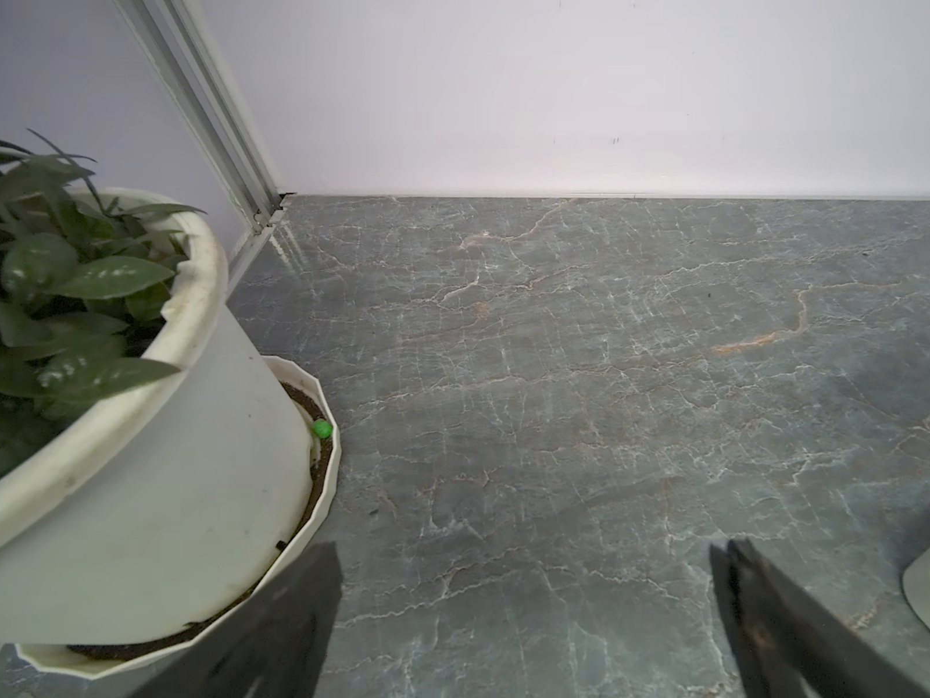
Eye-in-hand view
> Hey, is the pot at pixel (138, 483) within 7 centimetres of your fingertips right now?
No
